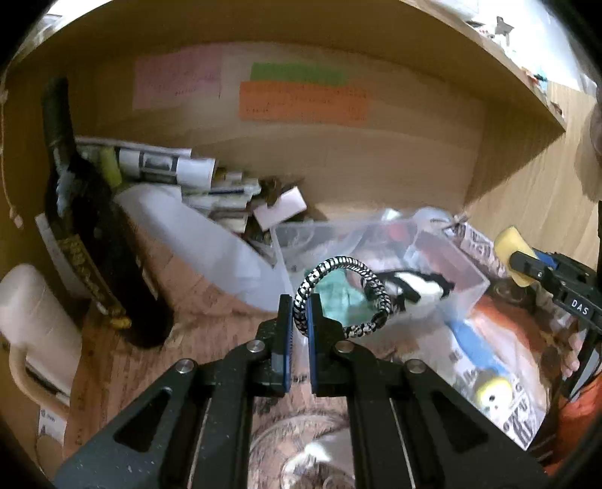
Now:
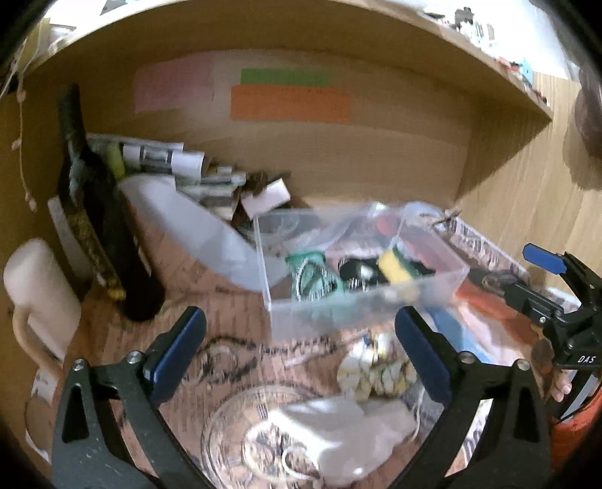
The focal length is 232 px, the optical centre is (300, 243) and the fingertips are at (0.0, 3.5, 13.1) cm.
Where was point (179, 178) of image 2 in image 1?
[185, 187]
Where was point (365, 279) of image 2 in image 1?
[390, 294]
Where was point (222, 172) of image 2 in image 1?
[232, 180]
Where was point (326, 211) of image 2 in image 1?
[341, 220]
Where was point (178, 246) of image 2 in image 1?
[187, 264]
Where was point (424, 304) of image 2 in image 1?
[446, 318]
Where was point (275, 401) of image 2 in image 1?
[309, 431]
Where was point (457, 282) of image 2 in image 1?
[477, 295]
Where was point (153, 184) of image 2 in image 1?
[156, 195]
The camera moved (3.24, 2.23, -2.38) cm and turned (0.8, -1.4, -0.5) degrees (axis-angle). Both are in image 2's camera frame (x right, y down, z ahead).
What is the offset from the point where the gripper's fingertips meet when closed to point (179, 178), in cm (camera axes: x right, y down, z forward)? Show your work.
Same point in image 1: (185, 187)
Lens distortion: too large to triangulate
Depth: about 25.3 cm
Right of the camera: about -15.1 cm
Down from the camera: about -8.2 cm
Offset = (right, down, depth) - fingertips = (-15.1, -8.2, 25.3) - (0.0, 3.5, 13.1) = (-15.1, -11.7, 12.2) cm
Between the fingers? no
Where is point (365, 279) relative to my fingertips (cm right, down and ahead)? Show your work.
Same point in image 1: (390, 294)
Lens distortion: too large to triangulate
Depth: about 25.4 cm
Right of the camera: about 7.3 cm
Down from the camera: about 4.0 cm
Offset = (right, down, depth) - fingertips = (7.3, 4.0, 25.4) - (0.0, 3.5, 13.1) = (7.3, 0.5, 12.3) cm
Between the fingers? no
